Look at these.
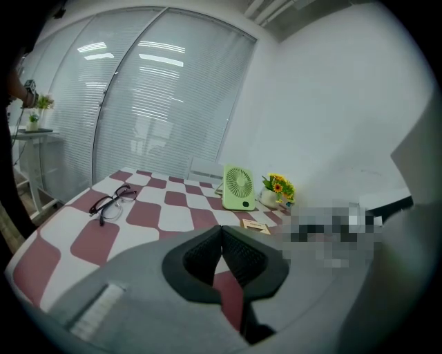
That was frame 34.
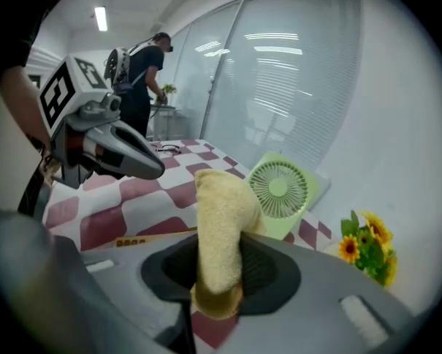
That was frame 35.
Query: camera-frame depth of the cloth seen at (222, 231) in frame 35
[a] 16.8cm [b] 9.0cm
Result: b
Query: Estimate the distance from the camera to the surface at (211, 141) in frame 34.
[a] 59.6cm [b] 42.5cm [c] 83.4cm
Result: c
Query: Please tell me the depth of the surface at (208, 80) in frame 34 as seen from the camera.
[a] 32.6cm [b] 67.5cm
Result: b
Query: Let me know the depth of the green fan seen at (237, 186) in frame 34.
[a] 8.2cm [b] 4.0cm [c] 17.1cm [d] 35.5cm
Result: d
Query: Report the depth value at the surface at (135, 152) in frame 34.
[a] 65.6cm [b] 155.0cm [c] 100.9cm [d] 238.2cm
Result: a
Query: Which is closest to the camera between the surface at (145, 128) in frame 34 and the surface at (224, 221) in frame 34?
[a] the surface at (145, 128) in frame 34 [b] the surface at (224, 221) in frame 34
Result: b
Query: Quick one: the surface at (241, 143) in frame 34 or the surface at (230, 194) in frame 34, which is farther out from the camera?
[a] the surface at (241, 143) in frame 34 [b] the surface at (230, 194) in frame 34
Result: a
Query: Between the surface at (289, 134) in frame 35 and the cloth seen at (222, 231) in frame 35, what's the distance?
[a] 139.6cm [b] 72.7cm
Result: b
